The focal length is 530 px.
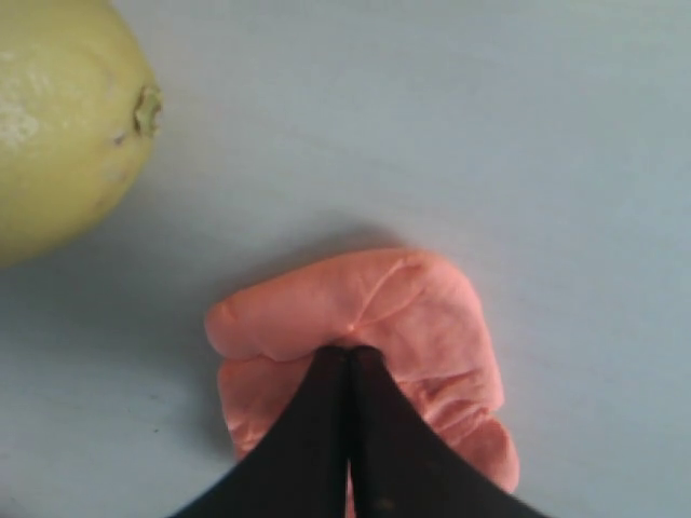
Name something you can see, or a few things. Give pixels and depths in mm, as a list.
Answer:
- lemon [59,118]: 85 mm
- clay [367,302]: 117 mm

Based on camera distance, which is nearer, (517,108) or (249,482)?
(249,482)

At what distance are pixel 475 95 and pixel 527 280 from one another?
4.3 centimetres

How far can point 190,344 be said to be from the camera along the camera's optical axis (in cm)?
13.7

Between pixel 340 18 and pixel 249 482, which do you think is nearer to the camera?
pixel 249 482

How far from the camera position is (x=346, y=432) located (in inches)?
3.79

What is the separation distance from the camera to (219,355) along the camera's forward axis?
0.448 feet

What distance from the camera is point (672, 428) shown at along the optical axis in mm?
129

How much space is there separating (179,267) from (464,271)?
0.224ft

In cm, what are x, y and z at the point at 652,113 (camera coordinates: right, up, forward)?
(6.1, 2.5, 10.7)

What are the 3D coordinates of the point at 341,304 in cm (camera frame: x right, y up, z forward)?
(0.0, -1.5, 11.8)

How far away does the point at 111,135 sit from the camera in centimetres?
9.3

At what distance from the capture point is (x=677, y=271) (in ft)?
0.382

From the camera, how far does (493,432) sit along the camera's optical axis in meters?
0.128

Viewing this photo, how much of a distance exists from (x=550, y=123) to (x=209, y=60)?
0.072m

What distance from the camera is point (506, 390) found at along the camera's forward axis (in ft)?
0.430

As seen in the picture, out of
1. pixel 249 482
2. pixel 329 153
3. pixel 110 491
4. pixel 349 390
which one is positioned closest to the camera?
pixel 249 482

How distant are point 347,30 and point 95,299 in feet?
0.298
